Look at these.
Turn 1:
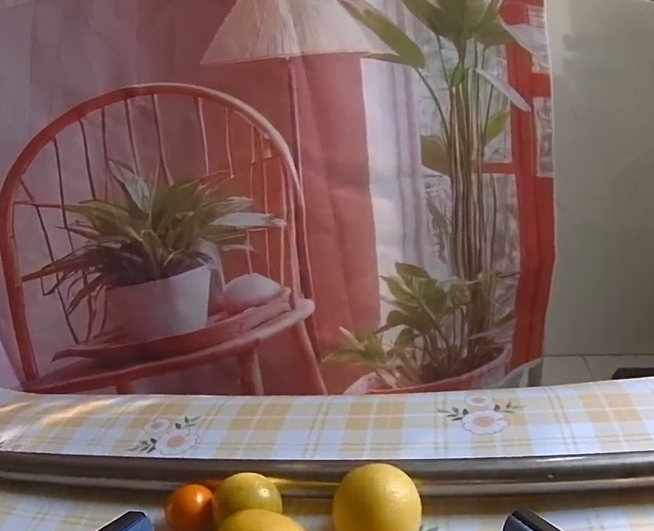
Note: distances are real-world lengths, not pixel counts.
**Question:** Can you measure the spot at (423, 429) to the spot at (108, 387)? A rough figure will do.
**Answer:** 47 centimeters

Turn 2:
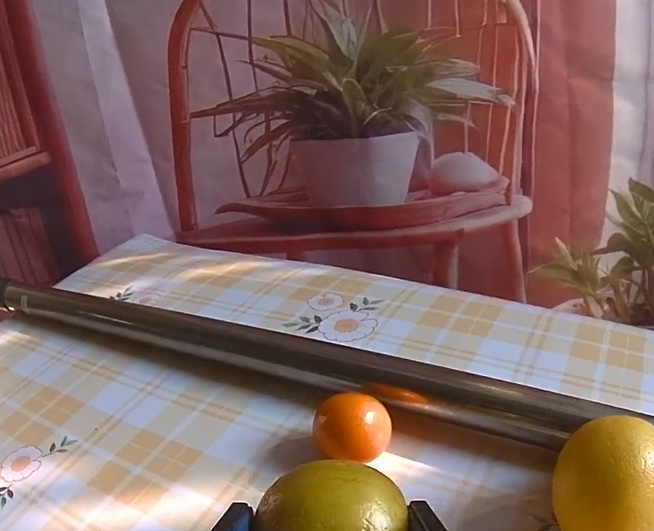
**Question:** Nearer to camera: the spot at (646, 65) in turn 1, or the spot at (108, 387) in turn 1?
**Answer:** the spot at (108, 387) in turn 1

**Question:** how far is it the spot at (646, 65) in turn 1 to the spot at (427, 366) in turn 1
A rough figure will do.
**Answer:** 95 centimeters

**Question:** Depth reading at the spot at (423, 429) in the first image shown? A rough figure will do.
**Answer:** 44 centimeters

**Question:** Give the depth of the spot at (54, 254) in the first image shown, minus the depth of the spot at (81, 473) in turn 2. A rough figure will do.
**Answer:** 37 centimeters

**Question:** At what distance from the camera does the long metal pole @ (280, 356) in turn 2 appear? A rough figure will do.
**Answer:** 32 centimeters

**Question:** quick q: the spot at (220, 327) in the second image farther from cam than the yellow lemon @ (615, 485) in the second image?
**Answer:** yes

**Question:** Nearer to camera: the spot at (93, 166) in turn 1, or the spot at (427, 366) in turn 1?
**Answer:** the spot at (93, 166) in turn 1

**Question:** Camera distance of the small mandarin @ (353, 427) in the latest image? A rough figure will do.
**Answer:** 25 centimeters

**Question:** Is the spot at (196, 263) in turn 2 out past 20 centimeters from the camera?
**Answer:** yes

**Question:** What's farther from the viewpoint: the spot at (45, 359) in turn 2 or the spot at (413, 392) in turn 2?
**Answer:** the spot at (45, 359) in turn 2

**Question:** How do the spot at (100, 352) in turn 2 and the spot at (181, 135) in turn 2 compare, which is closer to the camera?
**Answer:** the spot at (100, 352) in turn 2

